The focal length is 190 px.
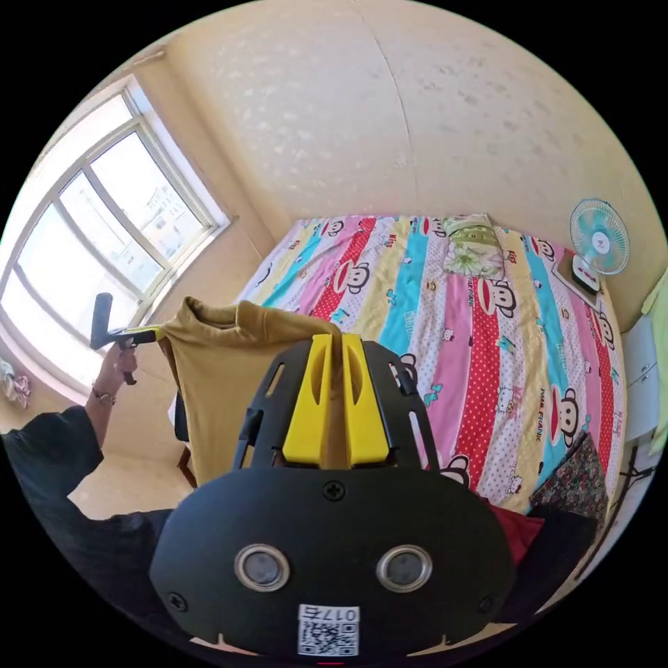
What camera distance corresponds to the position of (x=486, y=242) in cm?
77.9

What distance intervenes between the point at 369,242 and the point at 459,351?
0.818m

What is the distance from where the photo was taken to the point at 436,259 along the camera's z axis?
35.90 inches

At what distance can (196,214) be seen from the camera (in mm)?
1435

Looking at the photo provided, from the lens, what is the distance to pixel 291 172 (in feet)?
3.645

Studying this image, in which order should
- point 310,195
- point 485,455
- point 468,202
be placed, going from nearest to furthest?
point 485,455
point 468,202
point 310,195

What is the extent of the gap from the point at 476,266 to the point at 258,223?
192.4 cm

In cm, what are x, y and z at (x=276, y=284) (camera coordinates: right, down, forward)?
(-35.4, -35.8, 117.3)

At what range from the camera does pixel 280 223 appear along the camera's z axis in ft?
5.266

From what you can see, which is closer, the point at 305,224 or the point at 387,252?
the point at 387,252

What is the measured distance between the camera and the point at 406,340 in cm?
77.1

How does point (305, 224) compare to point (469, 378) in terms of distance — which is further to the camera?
point (305, 224)

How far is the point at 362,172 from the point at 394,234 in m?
0.478

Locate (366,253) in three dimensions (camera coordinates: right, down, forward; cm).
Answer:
(19.6, -51.2, 105.9)

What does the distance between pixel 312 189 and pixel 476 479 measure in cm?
188.4

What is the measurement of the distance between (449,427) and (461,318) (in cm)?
46.4

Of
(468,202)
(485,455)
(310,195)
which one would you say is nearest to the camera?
(485,455)

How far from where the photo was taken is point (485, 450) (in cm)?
49.1

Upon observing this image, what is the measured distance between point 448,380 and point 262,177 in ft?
6.194

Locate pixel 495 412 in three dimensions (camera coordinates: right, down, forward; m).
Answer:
(0.588, 0.255, 0.534)

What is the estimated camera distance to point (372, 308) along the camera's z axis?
0.888m

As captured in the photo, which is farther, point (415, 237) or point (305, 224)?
point (305, 224)

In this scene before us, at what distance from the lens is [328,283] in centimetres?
104.0
